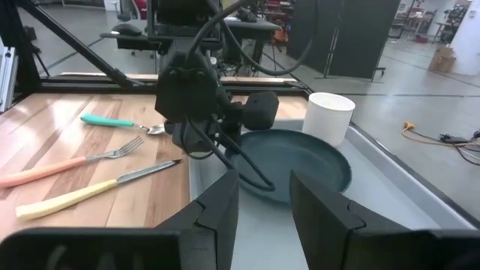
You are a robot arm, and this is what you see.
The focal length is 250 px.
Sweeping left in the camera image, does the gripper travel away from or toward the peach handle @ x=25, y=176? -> toward
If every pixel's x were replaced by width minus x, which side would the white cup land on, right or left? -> left
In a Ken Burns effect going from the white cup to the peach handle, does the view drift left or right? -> left
